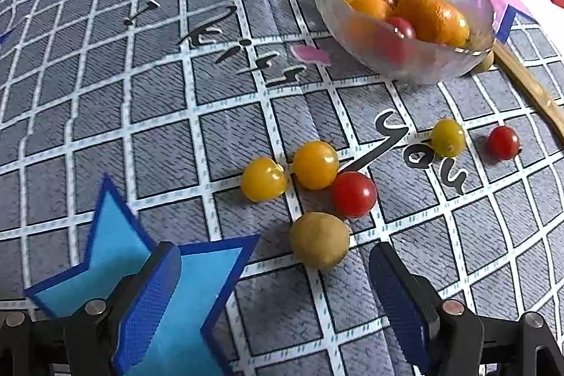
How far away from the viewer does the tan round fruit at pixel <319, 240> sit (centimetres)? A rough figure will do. About 12 centimetres from the camera.
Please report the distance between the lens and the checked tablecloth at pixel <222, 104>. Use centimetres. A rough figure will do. Its depth is about 16 centimetres.
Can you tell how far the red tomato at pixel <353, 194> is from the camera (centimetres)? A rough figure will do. Close to 13 centimetres.
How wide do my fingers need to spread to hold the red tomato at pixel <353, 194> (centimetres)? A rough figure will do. 2 centimetres wide.
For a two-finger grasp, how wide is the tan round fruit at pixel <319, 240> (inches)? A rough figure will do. It's about 1 inch across.
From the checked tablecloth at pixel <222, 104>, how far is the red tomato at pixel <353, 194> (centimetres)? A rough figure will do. My estimate is 8 centimetres.
